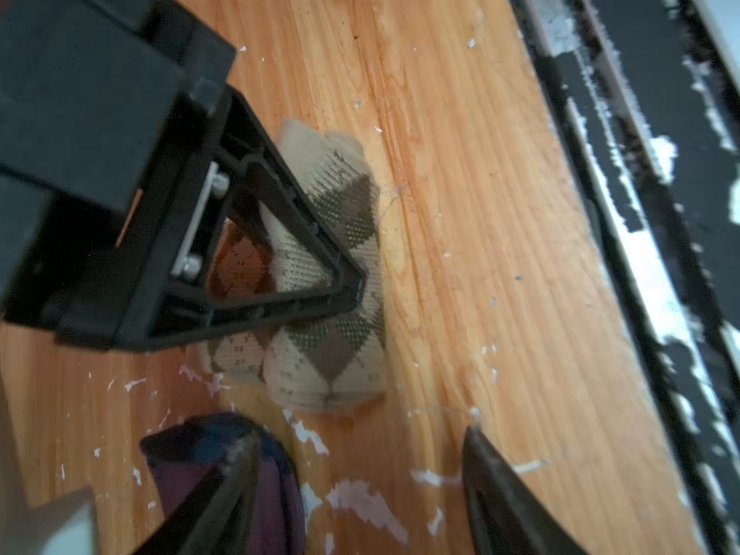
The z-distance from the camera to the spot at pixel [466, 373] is 0.131 meters.
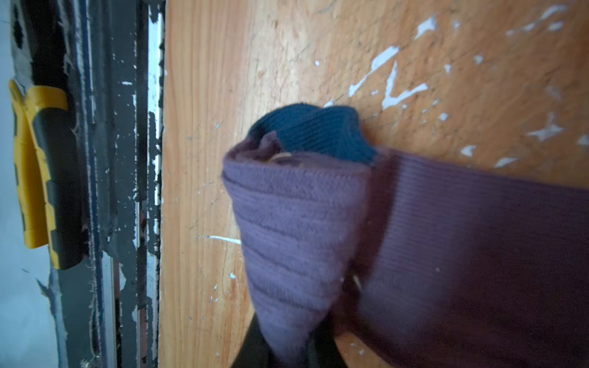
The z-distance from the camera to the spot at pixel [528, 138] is 0.072 meters.
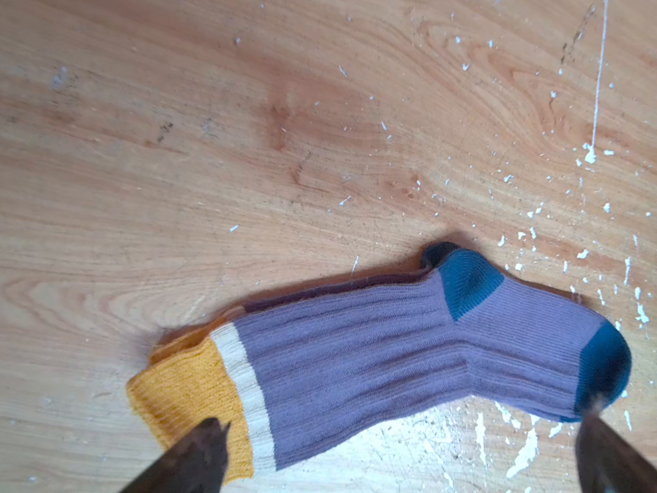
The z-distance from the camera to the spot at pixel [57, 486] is 0.214 meters.
